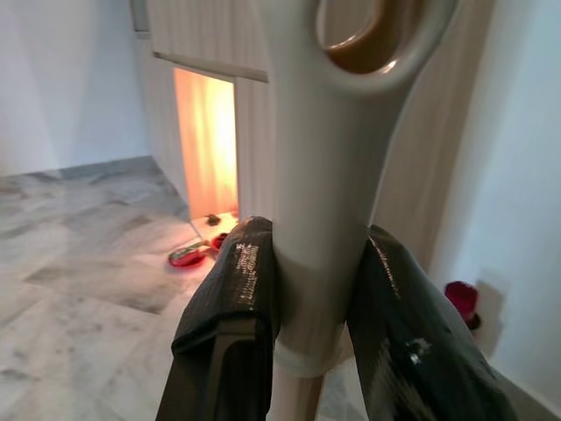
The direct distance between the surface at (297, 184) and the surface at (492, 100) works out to 968 mm.
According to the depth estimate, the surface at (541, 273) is 825 mm from the camera.
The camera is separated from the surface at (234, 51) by 935 mm.
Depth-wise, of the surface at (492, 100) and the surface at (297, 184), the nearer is the surface at (297, 184).
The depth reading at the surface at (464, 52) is 824 mm.
